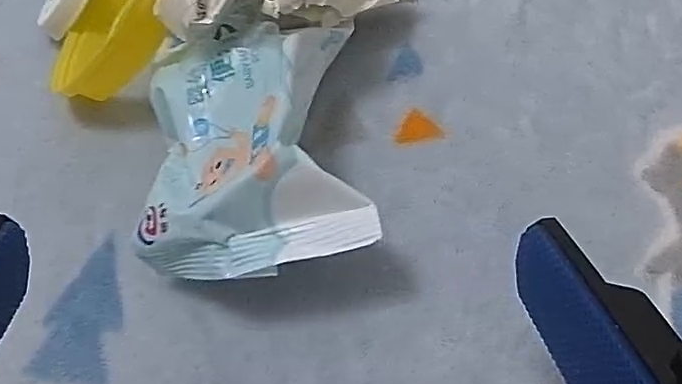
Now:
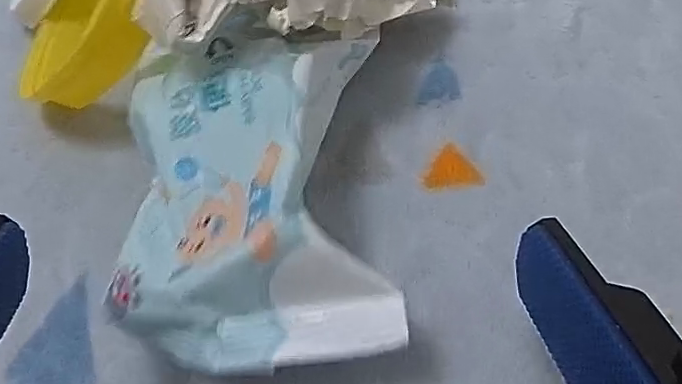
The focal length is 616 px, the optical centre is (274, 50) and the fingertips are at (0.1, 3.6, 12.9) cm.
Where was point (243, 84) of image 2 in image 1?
[244, 58]
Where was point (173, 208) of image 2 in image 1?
[190, 159]
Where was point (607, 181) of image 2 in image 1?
[551, 131]
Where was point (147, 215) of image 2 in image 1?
[168, 170]
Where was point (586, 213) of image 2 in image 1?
[533, 156]
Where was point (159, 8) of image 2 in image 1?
[175, 2]
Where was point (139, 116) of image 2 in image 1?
[160, 92]
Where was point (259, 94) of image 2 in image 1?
[257, 65]
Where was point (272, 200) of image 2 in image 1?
[270, 134]
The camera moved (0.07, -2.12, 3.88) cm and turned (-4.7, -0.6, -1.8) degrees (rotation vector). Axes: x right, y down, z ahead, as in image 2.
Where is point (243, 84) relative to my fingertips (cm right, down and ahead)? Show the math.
Same point in image 1: (244, 58)
Lens distortion: small
Corrected for the turn = (244, 58) rotated by (4.7, 0.6, 1.8) degrees = (251, 7)
Parallax in y = 7 − 84 = -77 px
Pixels from centre = 7 − 50 = -43 px
Depth = (focal length × move down − pixels from centre × move ahead) ÷ parallax = (616 × (-2.12) − (-43) × 3.88) ÷ (-77) = (-1305.92 − (-166.84)) ÷ (-77) = -1139.08 ÷ (-77) = 14.8 cm
Right of the camera = (x − centre x) × depth ÷ focal length = (243 − 274) × 14.8 ÷ 616 = -0.7 cm
Down from the camera = (y − centre y) × depth ÷ focal length = (84 − 50) × 14.8 ÷ 616 = 0.8 cm
Offset = (right, down, depth) − fingertips = (-0.7, 0.8, 14.8) − (0.1, 3.6, 12.9) = (-0.8, -2.8, 1.9) cm
Between the fingers? no
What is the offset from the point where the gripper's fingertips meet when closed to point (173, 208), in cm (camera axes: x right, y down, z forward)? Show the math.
Same point in image 1: (190, 159)
Lens distortion: small
Corrected for the turn = (190, 159) rotated by (4.7, 0.6, 1.8) degrees = (195, 105)
Parallax in y = 105 − 208 = -103 px
Pixels from centre = 105 − 50 = 55 px
Depth = (focal length × move down − pixels from centre × move ahead) ÷ parallax = (616 × (-2.12) − 55 × 3.88) ÷ (-103) = (-1305.92 − 213.4) ÷ (-103) = -1519.32 ÷ (-103) = 14.8 cm
Right of the camera = (x − centre x) × depth ÷ focal length = (173 − 274) × 14.8 ÷ 616 = -2.4 cm
Down from the camera = (y − centre y) × depth ÷ focal length = (208 − 50) × 14.8 ÷ 616 = 3.8 cm
Offset = (right, down, depth) − fingertips = (-2.4, 3.8, 14.8) − (0.1, 3.6, 12.9) = (-2.5, 0.2, 1.9) cm
Between the fingers? no
